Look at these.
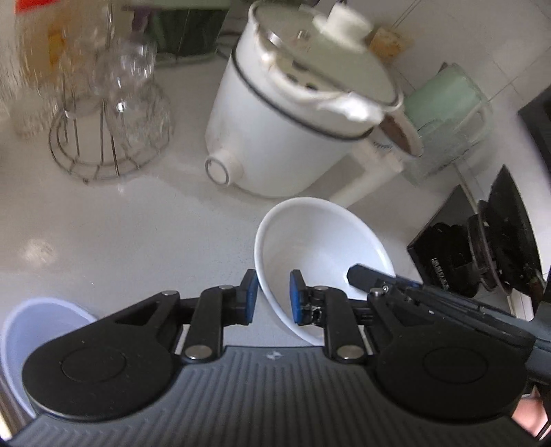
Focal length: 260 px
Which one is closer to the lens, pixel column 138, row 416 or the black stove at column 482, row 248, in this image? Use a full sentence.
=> Of pixel column 138, row 416 and the black stove at column 482, row 248, the lower depth value goes to pixel column 138, row 416.
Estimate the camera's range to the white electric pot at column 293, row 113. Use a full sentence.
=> Seen from the camera, the white electric pot at column 293, row 113 lies at a depth of 19.8 centimetres.
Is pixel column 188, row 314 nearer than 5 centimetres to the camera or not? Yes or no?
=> No
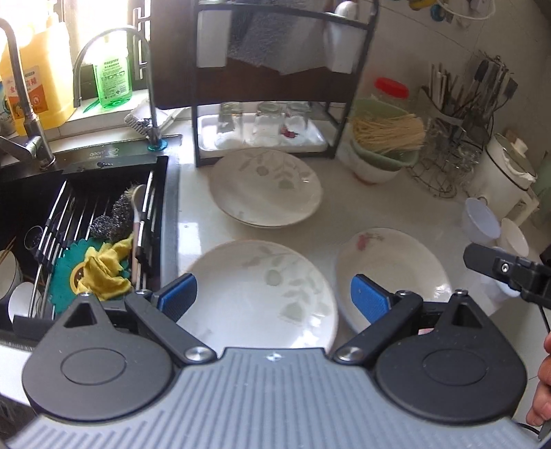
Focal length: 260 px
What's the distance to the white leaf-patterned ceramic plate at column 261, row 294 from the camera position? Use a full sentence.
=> The distance between the lens and the white leaf-patterned ceramic plate at column 261, row 294 is 32.7 centimetres.
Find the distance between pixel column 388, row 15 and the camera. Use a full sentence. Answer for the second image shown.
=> Pixel column 388, row 15 is at a depth of 43.7 centimetres.
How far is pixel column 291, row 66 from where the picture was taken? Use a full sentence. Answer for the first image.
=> Pixel column 291, row 66 is at a depth of 16.9 centimetres.
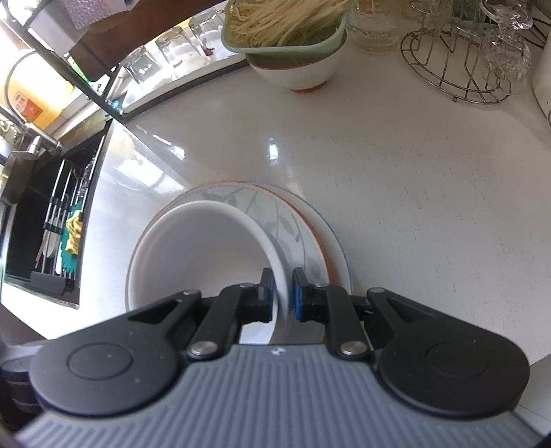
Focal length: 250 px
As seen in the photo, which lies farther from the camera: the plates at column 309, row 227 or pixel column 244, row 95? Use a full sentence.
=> Comparing pixel column 244, row 95 and the plates at column 309, row 227, the more distant object is pixel column 244, row 95.
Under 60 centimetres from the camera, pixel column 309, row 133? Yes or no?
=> Yes
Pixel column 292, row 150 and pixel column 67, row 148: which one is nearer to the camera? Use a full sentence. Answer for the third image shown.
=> Comparing how far pixel column 292, row 150 and pixel column 67, row 148 are from the camera, the nearer is pixel column 292, row 150.
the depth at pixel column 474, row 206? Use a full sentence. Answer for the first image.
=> The distance between the lens and pixel column 474, row 206 is 65.9 centimetres.
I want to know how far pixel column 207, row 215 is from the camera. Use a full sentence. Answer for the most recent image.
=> From the lens, pixel column 207, row 215 is about 14.6 centimetres away.
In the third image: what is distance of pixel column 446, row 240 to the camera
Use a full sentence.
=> Along the camera's viewing axis, pixel column 446, row 240 is 18.7 centimetres out.
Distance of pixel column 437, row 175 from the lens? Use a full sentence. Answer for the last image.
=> Pixel column 437, row 175 is at a depth of 20.8 centimetres.
